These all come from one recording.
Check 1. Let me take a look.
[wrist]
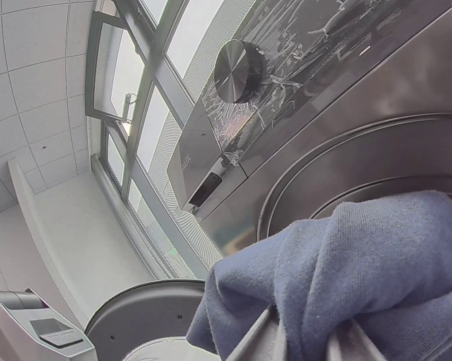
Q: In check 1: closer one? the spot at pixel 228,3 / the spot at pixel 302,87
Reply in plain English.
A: It looks like the spot at pixel 302,87 is nearer.
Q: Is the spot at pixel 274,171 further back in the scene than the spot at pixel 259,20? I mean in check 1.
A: Yes.
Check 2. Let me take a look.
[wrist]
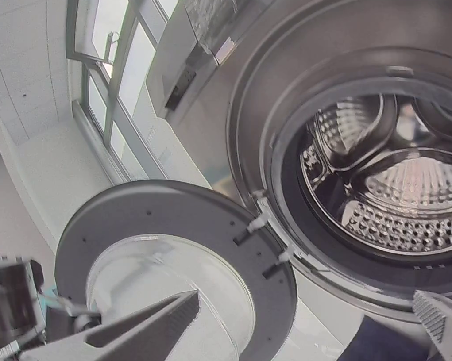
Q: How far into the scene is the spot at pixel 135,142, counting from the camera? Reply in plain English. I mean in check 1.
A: 2.650 meters.
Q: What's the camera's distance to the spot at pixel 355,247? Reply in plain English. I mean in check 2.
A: Maybe 0.341 meters.
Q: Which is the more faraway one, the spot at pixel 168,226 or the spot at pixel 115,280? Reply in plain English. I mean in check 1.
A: The spot at pixel 115,280, it's more distant.
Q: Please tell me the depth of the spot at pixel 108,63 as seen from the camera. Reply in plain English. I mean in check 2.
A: The depth is 2.362 meters.
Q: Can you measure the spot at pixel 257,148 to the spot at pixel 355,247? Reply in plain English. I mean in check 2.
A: About 0.240 meters apart.
